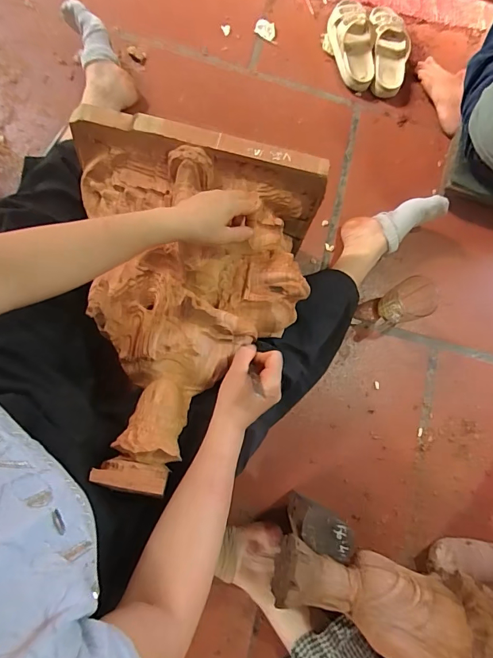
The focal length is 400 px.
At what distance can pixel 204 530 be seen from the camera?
417 millimetres

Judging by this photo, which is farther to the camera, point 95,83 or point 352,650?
point 95,83

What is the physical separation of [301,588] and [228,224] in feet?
1.625

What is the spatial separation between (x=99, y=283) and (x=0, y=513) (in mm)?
355

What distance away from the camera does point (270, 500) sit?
2.377 ft

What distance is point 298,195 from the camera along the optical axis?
0.663m

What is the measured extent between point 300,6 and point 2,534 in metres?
1.207

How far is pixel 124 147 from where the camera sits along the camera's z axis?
619 mm

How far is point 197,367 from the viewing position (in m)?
0.549

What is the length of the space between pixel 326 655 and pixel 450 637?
0.588 feet

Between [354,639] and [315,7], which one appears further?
[315,7]

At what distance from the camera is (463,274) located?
87.4 cm

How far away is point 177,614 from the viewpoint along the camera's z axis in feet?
1.205

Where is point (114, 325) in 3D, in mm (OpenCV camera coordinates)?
(-194, -5, 581)

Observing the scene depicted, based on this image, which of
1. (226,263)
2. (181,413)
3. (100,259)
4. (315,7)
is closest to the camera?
(100,259)

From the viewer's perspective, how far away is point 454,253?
884 millimetres

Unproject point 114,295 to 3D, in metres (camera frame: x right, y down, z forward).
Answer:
(-0.194, -0.049, 0.579)

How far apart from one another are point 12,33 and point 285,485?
1.076 metres

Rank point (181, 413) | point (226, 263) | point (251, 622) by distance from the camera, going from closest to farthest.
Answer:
point (181, 413) → point (226, 263) → point (251, 622)

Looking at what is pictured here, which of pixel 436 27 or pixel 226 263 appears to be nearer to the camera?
pixel 226 263

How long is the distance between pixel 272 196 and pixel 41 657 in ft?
1.992

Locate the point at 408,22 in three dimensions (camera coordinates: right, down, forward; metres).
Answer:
(0.410, -0.774, 0.990)

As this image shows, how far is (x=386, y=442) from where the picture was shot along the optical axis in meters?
0.771
